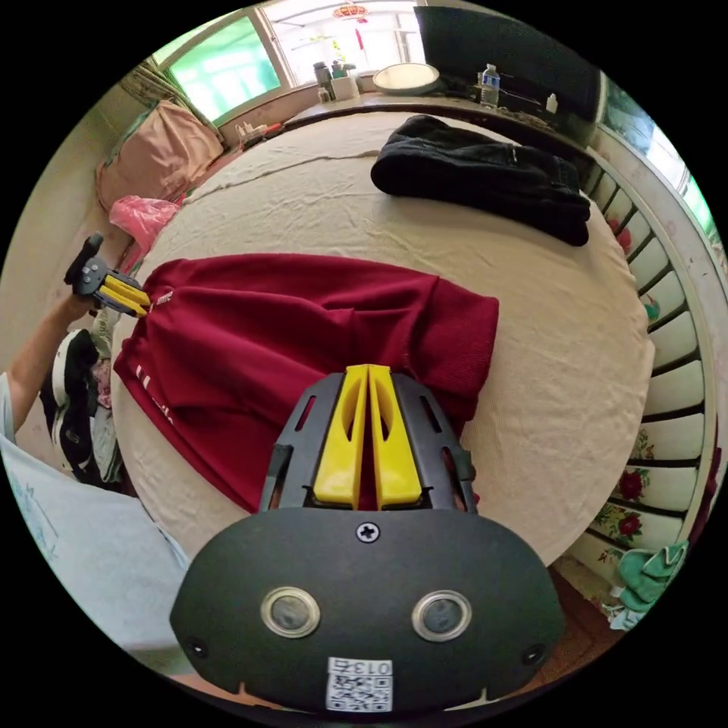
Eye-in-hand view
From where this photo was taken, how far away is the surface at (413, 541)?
0.042 meters
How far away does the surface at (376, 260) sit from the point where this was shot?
0.214 meters
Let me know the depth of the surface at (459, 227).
0.209 meters
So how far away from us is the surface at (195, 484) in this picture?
0.192 meters
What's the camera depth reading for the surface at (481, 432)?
0.157 meters
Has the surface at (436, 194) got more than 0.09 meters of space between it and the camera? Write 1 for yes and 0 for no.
1
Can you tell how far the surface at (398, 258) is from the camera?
0.210 meters
